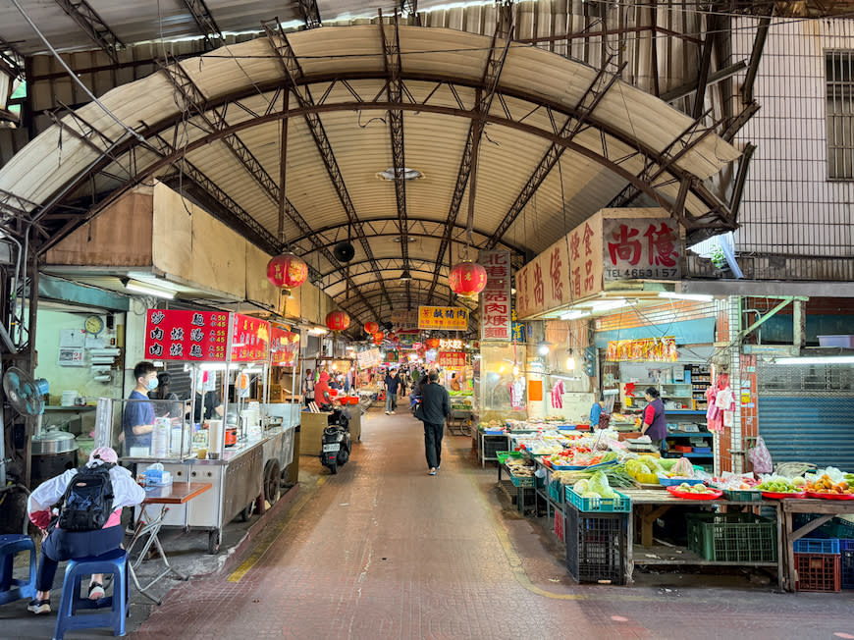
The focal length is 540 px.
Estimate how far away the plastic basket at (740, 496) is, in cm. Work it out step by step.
Edges: (723, 495), (761, 495)
Actual size ≈ 38.7 cm
Size in pixels = 761 - 723 = 38 px
Distance = focal length · actual size / size in pixels = 540 · 38.7 / 38 = 549.9 cm
